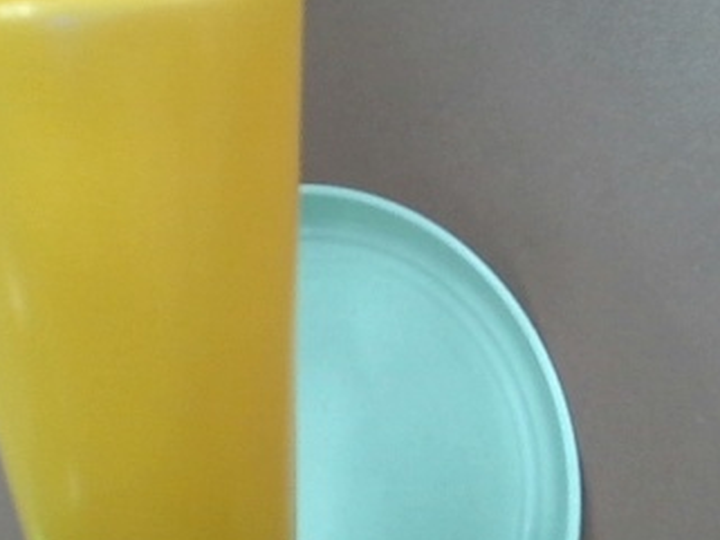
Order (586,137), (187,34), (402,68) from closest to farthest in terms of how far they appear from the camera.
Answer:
(187,34)
(586,137)
(402,68)

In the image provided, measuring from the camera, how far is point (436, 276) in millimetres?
288

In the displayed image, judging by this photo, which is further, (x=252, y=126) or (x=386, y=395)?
(x=386, y=395)

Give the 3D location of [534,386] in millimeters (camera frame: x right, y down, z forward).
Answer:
(52, 35, 267)

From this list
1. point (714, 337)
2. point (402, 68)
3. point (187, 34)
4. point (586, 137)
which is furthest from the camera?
point (402, 68)

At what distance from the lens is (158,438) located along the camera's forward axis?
0.278 ft

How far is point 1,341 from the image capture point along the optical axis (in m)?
0.077

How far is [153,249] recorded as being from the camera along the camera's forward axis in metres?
0.074

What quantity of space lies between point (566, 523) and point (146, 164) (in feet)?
0.700

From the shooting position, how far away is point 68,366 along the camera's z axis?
7.7 centimetres

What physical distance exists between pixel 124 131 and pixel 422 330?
0.755 ft

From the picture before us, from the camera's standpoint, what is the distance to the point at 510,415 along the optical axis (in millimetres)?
274

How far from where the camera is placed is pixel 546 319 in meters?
0.287

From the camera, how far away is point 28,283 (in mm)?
72

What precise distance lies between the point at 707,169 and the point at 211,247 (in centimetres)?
23.4

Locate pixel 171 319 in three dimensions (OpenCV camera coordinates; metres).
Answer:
(-0.017, 0.005, 0.079)

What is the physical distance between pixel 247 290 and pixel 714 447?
0.218m

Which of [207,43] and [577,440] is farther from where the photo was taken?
[577,440]

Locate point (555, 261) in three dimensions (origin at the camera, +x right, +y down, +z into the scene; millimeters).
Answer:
(62, -3, 289)

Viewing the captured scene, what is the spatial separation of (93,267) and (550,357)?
229mm

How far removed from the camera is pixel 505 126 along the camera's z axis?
0.996 ft

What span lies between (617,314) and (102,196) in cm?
23.3

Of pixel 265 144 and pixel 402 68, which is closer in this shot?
pixel 265 144
